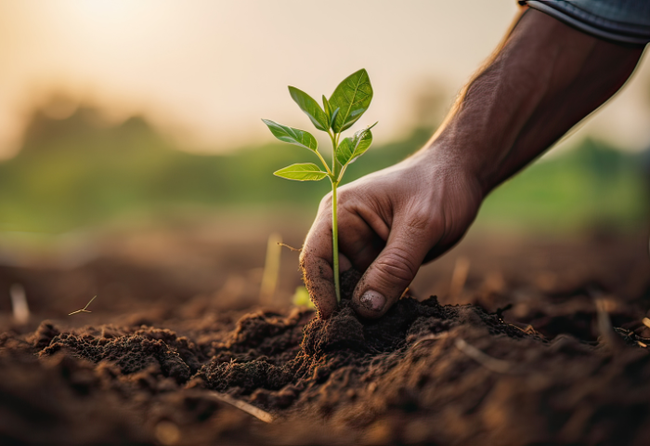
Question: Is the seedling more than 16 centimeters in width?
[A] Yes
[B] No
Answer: B

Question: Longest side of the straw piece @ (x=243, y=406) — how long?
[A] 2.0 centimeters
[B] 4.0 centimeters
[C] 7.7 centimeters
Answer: B

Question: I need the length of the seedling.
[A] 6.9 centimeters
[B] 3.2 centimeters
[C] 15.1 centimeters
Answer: C

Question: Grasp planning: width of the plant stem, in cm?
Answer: 0.5 centimeters

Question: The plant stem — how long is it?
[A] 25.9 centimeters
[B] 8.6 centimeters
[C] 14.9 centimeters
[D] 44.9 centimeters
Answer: B

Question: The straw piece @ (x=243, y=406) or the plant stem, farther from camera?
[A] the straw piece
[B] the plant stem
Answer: B

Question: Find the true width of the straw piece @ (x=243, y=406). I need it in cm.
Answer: 0.5 centimeters

